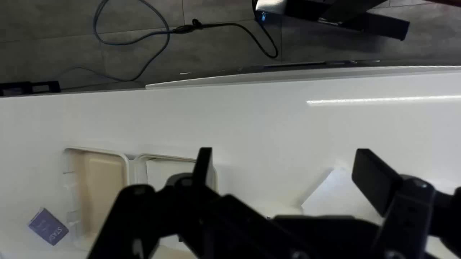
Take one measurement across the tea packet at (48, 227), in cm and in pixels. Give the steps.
True span ≈ 7.9 cm
Endpoints: (34, 215), (61, 239)
Span in the image = √((61 - 34)² + (239 - 215)²) = 36 px
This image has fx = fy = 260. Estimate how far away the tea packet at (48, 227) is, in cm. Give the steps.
Distance from the camera = focal length · true span / span in the image = 260 · 7.9 / 36 = 57.1 cm
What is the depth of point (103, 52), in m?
1.282
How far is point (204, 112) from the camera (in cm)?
47.6
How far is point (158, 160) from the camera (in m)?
0.513
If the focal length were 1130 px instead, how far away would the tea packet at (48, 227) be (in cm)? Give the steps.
Distance from the camera = focal length · true span / span in the image = 1130 · 7.9 / 36 = 248.0 cm
